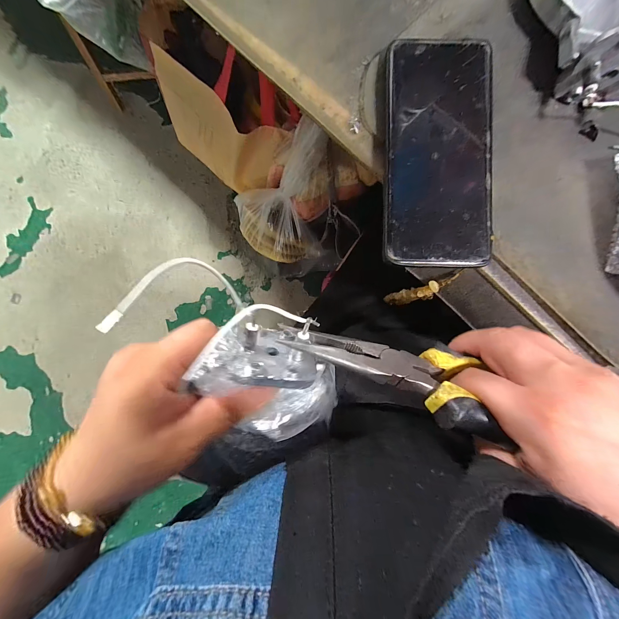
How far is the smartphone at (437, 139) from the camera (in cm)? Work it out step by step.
Edge pixels: (440, 41), (437, 267)
Physical size across the line of sight ≈ 16.3 cm
Size in the image = sqrt((440 - 437)^2 + (267 - 41)^2) = 226 px
Focal length ≈ 270 px
Depth = focal length * physical size / size in the image = 270 * 16.3 / 226 = 19.5 cm
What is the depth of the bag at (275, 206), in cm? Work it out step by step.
Edge pixels: (303, 114), (287, 263)
Physical size across the line of sight ≈ 25.5 cm
Size in the image = sqrt((303 - 287)^2 + (263 - 114)^2) = 150 px
Depth = focal length * physical size / size in the image = 270 * 25.5 / 150 = 45.9 cm
